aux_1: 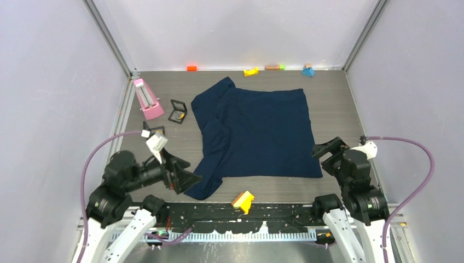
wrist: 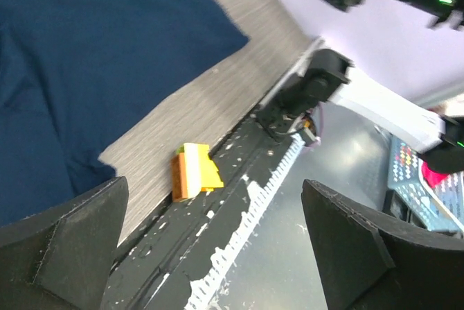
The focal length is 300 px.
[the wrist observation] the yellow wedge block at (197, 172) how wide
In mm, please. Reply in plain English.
roughly 63mm
